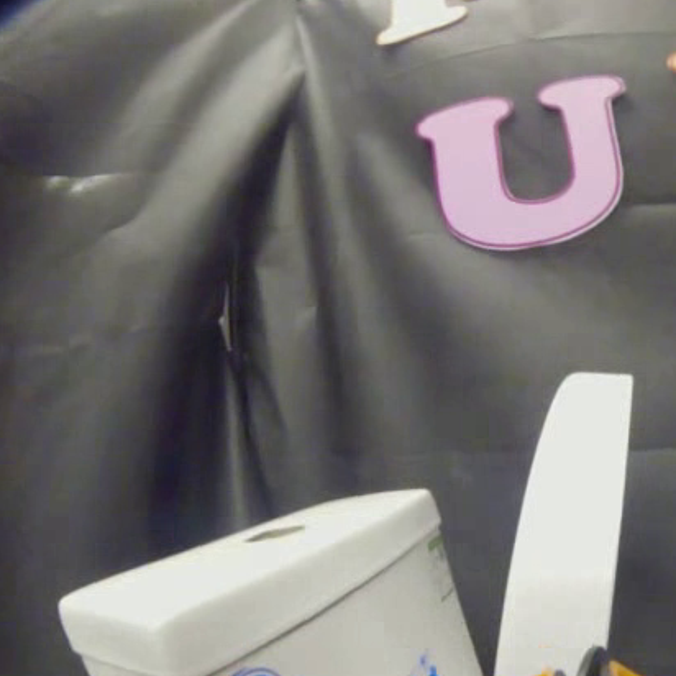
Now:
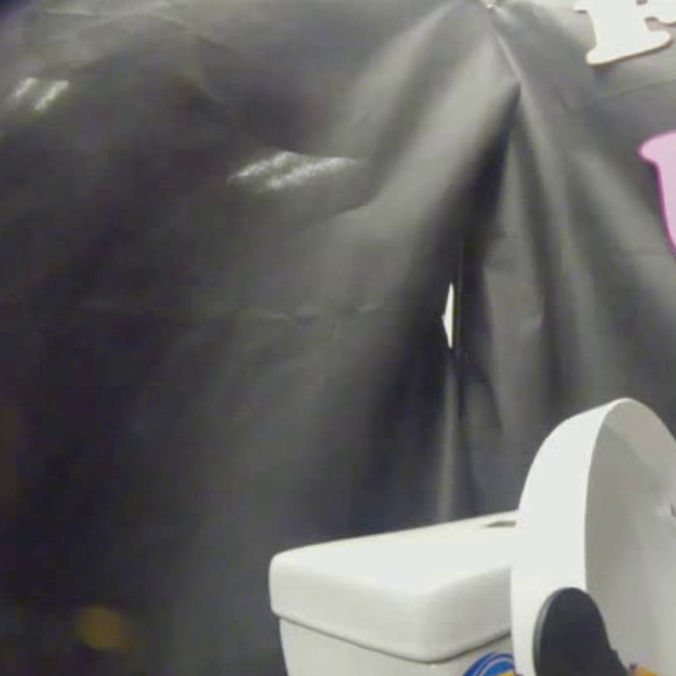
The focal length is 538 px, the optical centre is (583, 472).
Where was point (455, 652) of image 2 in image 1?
[207, 672]
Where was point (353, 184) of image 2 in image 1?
[121, 200]
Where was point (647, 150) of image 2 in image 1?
[424, 127]
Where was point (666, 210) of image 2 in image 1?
[441, 187]
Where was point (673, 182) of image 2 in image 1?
[448, 158]
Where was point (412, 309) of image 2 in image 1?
[182, 319]
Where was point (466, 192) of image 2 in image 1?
[238, 191]
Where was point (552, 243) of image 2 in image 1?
[326, 230]
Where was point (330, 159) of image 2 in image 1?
[100, 178]
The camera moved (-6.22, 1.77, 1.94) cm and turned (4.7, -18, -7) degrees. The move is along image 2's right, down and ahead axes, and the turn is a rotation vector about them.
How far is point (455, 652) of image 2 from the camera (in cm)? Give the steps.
In image 1: (207, 672)
Lens distortion: too large to triangulate
Depth ≈ 18.9 cm
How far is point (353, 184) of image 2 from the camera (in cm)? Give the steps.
In image 1: (121, 200)
Lens distortion: too large to triangulate
Depth ≈ 54.7 cm
